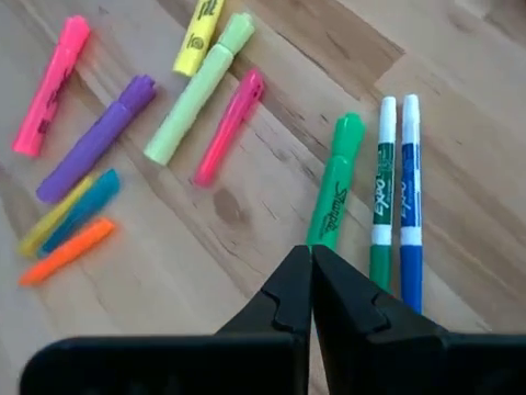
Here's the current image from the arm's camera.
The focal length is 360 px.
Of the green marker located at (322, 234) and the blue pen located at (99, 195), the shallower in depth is the green marker.
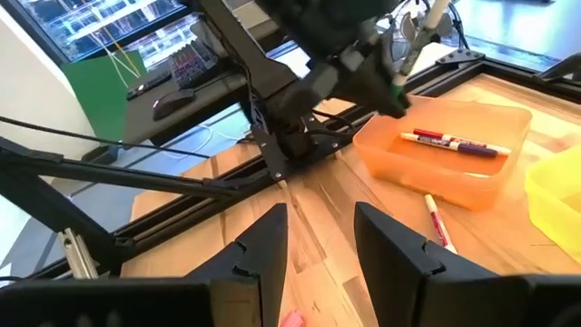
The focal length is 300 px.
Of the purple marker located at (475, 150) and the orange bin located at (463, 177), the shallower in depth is the orange bin.
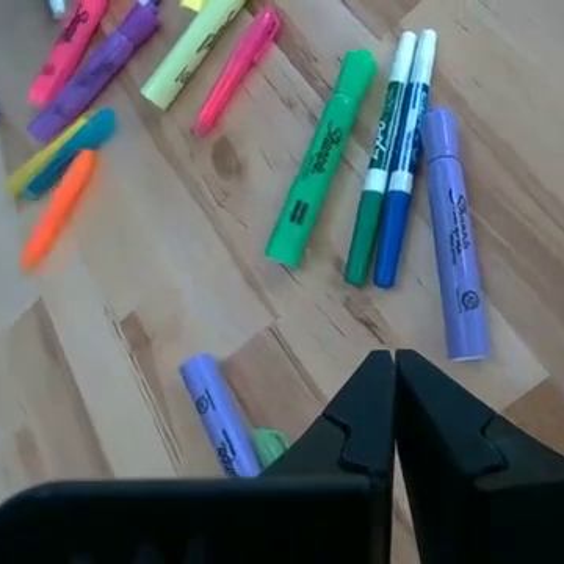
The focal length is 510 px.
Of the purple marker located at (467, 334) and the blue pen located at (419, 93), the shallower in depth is the purple marker.
